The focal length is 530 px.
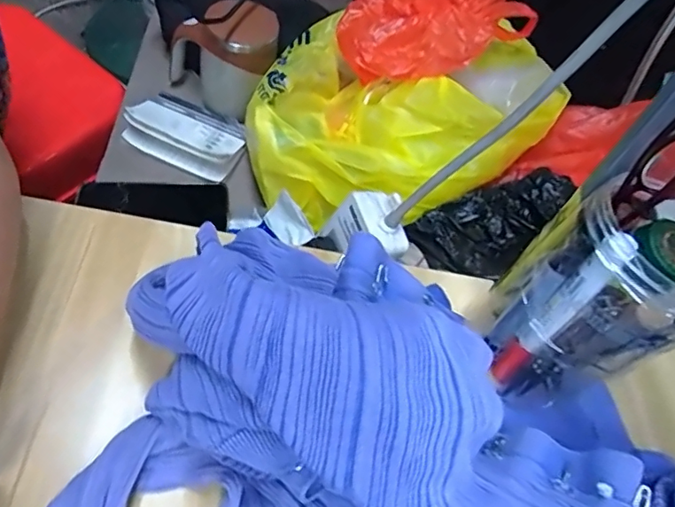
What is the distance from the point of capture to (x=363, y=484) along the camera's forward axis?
0.23 metres

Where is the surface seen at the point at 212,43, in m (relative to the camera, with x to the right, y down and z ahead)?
(-0.145, -0.244, 0.588)

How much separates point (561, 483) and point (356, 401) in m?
0.13

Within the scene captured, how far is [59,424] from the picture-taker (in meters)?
0.30

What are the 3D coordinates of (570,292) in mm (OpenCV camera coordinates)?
(125, 19, 310)

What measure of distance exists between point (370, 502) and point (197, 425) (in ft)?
0.28

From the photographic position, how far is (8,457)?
0.931 feet

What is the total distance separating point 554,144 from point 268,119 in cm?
32.9

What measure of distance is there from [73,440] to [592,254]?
0.30 meters

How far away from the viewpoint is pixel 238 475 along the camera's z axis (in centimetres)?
28.1

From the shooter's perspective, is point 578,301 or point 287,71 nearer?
point 578,301

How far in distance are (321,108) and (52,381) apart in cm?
42.6

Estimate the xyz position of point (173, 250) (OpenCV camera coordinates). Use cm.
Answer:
(-11.9, -0.3, 37.7)

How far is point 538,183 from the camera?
1.810 feet

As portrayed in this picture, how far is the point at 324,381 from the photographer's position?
0.739 feet

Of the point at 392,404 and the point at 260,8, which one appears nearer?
the point at 392,404

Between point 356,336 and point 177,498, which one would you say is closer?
point 356,336

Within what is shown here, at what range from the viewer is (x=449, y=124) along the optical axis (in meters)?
0.56

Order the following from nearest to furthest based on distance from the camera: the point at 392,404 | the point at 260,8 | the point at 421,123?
1. the point at 392,404
2. the point at 421,123
3. the point at 260,8

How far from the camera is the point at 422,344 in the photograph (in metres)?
0.25

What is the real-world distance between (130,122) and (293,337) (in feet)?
1.57

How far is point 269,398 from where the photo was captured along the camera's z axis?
23.0 cm

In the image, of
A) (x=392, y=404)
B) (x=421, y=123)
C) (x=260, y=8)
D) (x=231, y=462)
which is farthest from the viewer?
(x=260, y=8)
